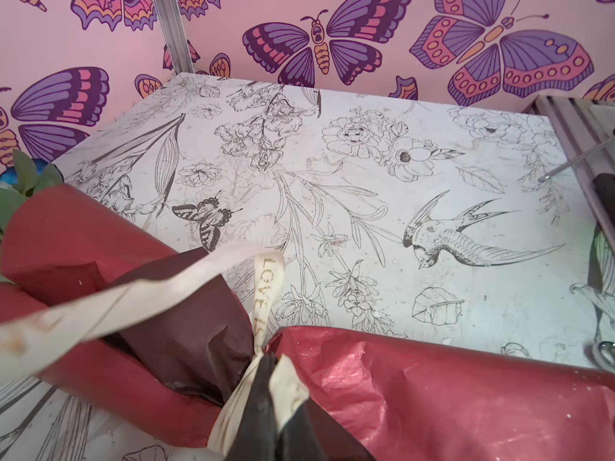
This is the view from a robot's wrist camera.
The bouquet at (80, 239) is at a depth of 165 millimetres.
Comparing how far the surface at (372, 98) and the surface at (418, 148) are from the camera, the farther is the surface at (372, 98).
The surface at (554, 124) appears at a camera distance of 440 millimetres.
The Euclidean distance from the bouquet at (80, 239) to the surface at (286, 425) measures 189 millimetres.
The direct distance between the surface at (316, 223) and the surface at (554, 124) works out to 410 millimetres.
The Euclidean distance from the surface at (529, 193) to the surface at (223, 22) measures 610 millimetres.
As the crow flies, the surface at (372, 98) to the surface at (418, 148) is 155 millimetres.
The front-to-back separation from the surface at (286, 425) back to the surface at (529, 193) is 278 millimetres.
